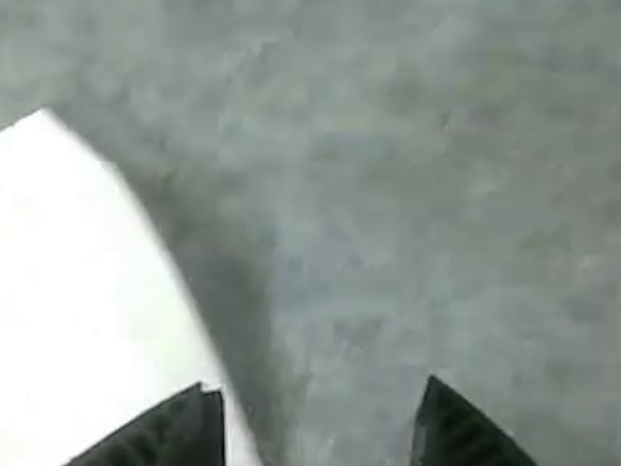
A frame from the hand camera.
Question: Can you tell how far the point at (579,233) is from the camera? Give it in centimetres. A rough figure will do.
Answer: 17

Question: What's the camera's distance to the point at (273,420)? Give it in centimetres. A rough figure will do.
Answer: 17

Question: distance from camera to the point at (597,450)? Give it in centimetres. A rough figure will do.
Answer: 18

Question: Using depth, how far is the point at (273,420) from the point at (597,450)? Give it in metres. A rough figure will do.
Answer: 0.07

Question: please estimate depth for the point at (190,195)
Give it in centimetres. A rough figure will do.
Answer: 16

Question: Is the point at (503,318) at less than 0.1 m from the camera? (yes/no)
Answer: No.

